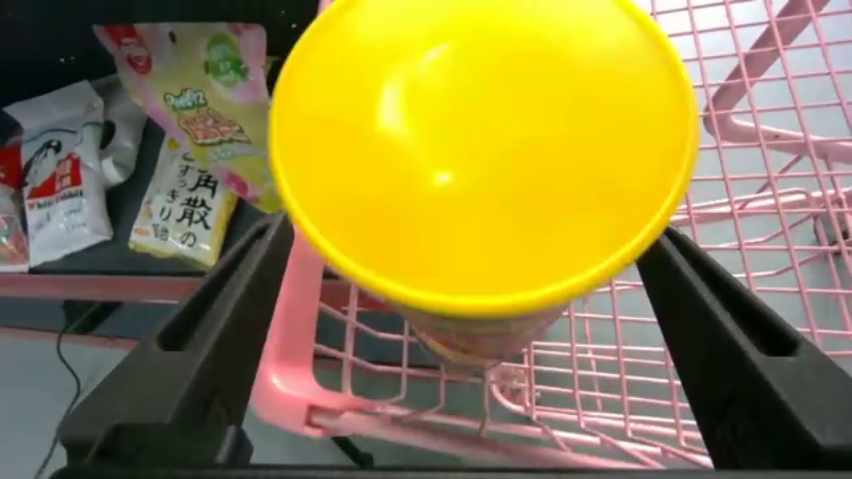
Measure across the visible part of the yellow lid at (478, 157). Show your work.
Real span ≈ 6.4 cm
Endpoints: (270, 157), (696, 157)
Span in the image = 696 - 270 = 426 px
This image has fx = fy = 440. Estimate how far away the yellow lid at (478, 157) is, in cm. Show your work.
Depth = focal length · real span / span in the image = 440 · 6.4 / 426 = 6.6 cm
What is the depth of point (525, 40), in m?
0.074
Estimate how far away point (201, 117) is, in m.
0.342
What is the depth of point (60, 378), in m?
1.138
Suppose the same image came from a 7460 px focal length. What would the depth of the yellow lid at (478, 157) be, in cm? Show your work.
Depth = focal length · real span / span in the image = 7460 · 6.4 / 426 = 112.1 cm
